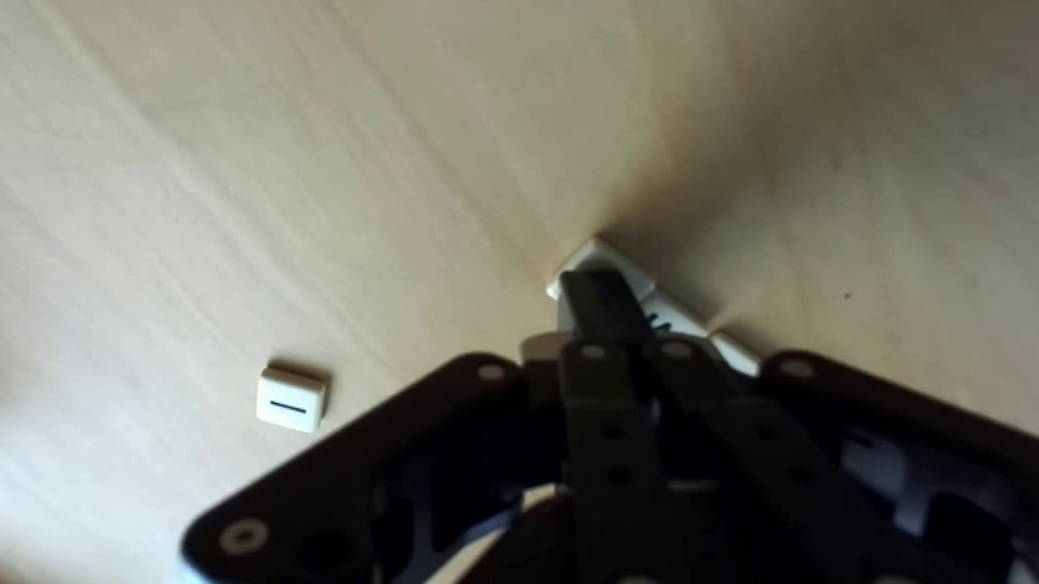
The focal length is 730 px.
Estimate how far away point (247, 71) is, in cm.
15.8
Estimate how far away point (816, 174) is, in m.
0.151
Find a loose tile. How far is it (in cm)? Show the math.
Pixel: (289, 399)
Endpoints: (257, 390), (323, 410)
Span in the image = sqrt((323 - 257)^2 + (410 - 390)^2) = 69 px
Actual span ≈ 1.9 cm
Depth = focal length * actual span / span in the image = 730 * 1.9 / 69 = 20.1 cm
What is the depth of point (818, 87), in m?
0.141
